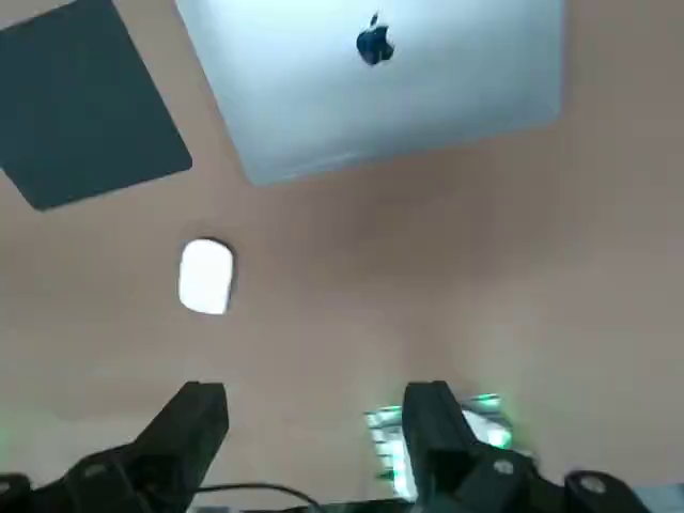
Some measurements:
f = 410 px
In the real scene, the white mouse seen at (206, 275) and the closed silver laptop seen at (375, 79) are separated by 28.8 centimetres, point to point.
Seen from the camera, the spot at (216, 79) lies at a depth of 37.3 centimetres.
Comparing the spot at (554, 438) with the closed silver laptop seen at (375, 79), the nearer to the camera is the closed silver laptop seen at (375, 79).
